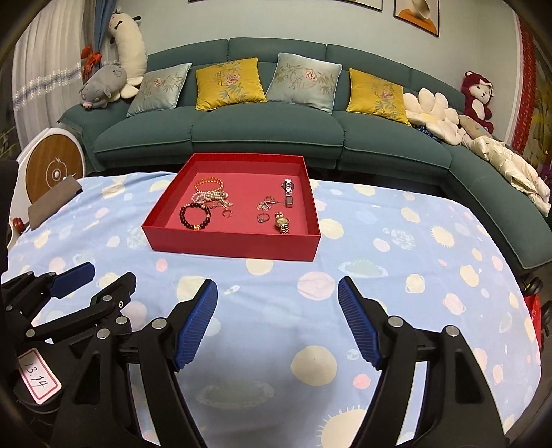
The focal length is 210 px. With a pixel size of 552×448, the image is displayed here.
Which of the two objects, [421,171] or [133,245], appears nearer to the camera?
[133,245]

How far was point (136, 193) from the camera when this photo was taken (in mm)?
390

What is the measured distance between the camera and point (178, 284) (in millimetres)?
243

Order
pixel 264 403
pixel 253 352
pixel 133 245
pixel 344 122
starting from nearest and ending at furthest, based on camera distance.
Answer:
1. pixel 264 403
2. pixel 253 352
3. pixel 133 245
4. pixel 344 122

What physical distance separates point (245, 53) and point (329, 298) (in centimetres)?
159.2

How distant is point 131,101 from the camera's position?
3.559ft

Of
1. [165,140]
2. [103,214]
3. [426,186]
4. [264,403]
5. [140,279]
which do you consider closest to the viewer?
[264,403]

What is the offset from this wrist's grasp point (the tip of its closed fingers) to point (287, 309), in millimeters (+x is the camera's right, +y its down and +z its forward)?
(12, 62, 101)

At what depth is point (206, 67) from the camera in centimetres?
112.3

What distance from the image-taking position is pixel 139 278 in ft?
0.793

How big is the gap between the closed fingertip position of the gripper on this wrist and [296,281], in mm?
138

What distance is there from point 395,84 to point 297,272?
1.543 metres

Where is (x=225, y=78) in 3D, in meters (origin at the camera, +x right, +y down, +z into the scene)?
(-0.304, -0.874, 1.039)

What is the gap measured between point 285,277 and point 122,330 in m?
0.210

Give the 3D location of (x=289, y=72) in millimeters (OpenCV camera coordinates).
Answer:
(81, -916, 1054)

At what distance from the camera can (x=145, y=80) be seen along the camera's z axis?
1047 millimetres

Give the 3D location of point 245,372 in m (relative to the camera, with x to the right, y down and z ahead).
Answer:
(-0.031, 0.148, 0.172)

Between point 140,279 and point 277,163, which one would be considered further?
point 277,163

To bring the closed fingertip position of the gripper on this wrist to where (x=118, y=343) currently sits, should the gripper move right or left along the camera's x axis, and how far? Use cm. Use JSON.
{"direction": "left", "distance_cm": 6.7}

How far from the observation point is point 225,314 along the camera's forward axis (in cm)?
22.0

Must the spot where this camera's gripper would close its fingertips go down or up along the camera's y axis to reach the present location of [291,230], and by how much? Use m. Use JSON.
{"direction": "up", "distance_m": 0.025}

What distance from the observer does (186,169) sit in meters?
0.390

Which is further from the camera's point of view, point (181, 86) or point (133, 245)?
point (181, 86)

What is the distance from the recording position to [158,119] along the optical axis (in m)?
0.920

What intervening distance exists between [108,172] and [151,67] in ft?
3.044

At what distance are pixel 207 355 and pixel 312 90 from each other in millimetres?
1298

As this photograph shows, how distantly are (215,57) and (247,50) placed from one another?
239 mm
